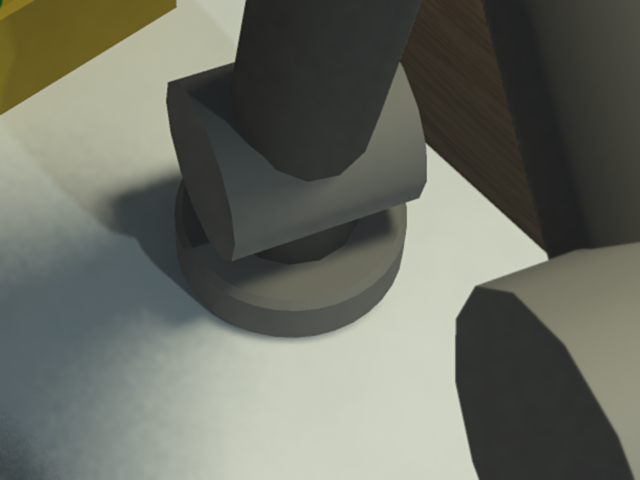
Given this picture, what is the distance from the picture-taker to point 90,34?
99.5 centimetres

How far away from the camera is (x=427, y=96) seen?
44.79 inches

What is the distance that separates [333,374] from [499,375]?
1.754ft

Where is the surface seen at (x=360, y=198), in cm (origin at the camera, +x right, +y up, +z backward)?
(2.0, 2.0, -84.7)

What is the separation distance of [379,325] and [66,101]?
0.230m

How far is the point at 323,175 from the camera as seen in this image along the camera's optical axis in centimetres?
82.5

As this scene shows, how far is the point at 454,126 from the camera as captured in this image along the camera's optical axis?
3.712 ft

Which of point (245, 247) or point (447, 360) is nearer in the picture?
point (245, 247)

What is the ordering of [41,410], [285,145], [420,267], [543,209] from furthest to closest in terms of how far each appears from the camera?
[420,267], [41,410], [285,145], [543,209]

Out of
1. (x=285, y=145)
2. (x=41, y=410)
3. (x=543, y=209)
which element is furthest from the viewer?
(x=41, y=410)

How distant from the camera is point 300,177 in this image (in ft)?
2.701

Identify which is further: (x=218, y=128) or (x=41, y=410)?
(x=41, y=410)

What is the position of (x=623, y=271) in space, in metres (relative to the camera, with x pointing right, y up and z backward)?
(0.061, -0.006, -0.347)

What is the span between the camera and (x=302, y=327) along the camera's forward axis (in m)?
0.901

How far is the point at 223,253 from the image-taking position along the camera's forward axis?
2.837 feet

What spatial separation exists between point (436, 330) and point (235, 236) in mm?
146

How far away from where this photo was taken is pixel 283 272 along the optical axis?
895mm

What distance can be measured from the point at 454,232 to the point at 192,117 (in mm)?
192

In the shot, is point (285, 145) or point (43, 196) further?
point (43, 196)

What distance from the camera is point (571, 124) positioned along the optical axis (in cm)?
37.6

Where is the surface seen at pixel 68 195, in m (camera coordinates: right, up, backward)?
(-0.140, 0.025, -0.958)

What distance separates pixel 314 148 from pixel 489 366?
425mm
